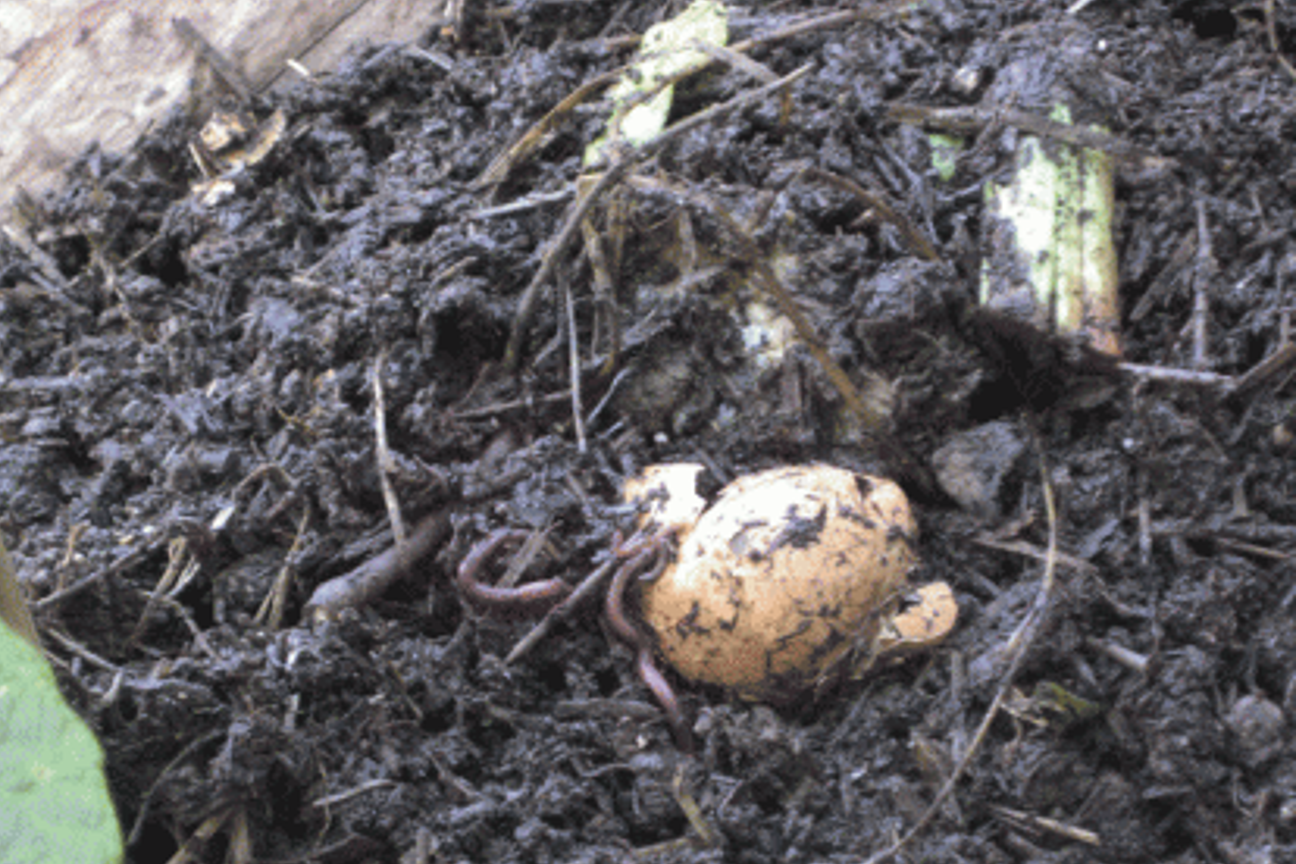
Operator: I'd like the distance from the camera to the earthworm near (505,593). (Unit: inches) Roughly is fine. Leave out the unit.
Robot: 13
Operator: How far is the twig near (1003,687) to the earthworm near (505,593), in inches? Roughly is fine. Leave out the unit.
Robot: 4
